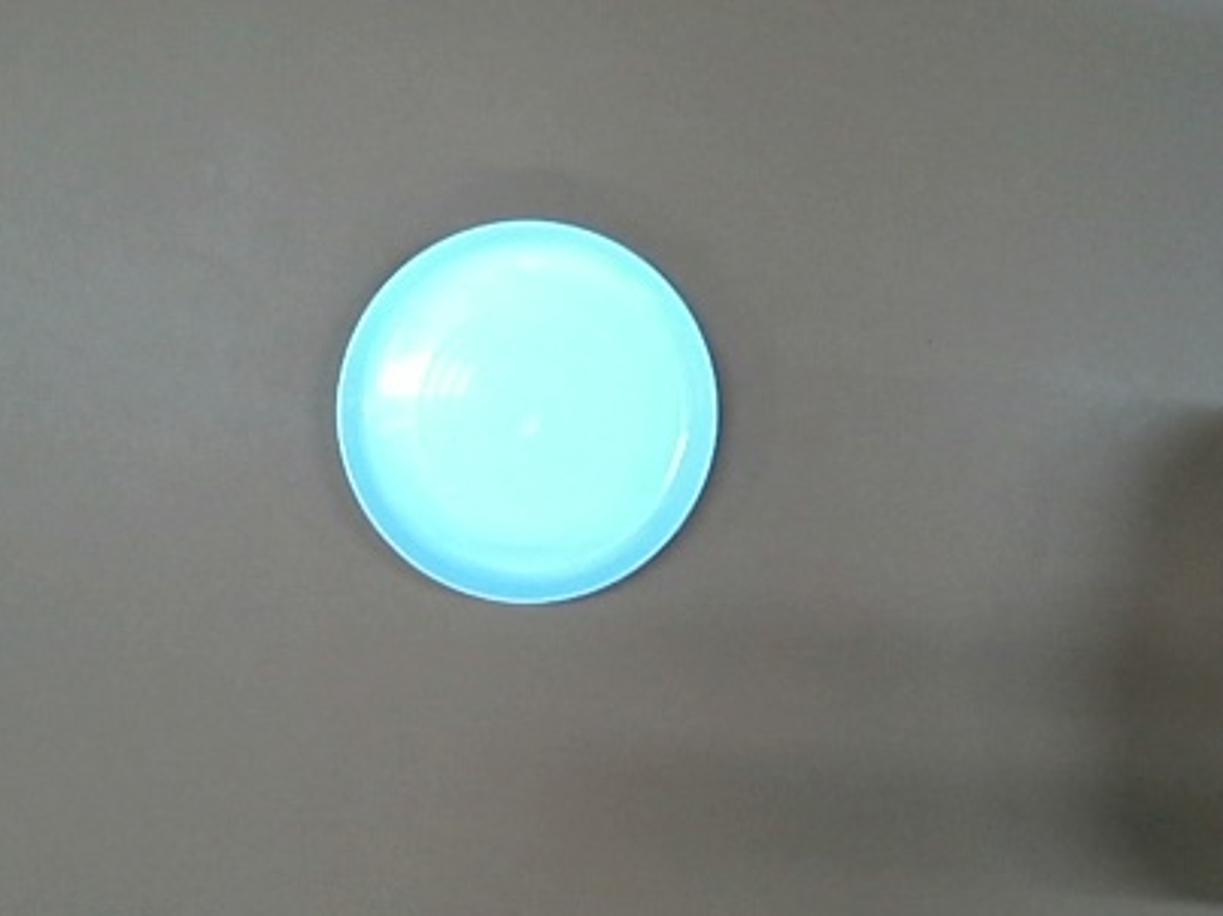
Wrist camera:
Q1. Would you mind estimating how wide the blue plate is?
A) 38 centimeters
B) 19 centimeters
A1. B

